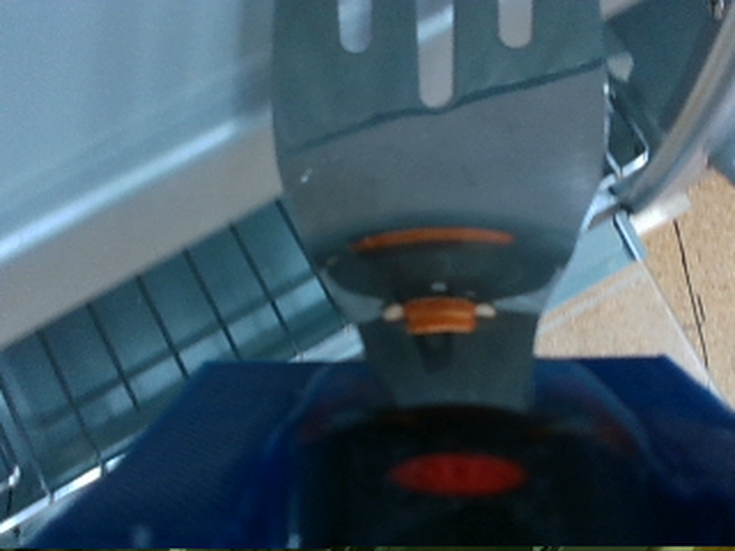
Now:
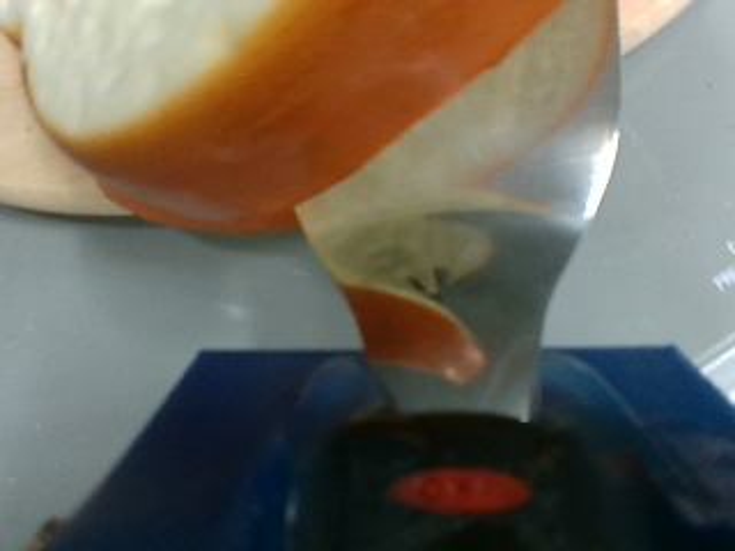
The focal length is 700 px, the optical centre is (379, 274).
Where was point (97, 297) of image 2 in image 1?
out of view
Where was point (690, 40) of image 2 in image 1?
out of view
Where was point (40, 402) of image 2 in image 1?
out of view
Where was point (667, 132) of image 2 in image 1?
out of view
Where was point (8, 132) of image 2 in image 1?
out of view
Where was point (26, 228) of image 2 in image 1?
out of view
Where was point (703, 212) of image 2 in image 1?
out of view
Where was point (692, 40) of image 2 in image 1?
out of view
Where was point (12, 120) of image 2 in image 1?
out of view
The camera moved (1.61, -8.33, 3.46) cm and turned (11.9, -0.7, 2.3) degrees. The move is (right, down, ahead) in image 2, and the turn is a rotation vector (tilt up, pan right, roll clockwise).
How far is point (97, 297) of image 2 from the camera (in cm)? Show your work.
Match in image 1: out of view, so can't triangulate
Depth by eye ≈ 13.8 cm
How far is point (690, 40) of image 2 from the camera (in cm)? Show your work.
Match in image 1: out of view, so can't triangulate
Depth by eye ≈ 16.4 cm
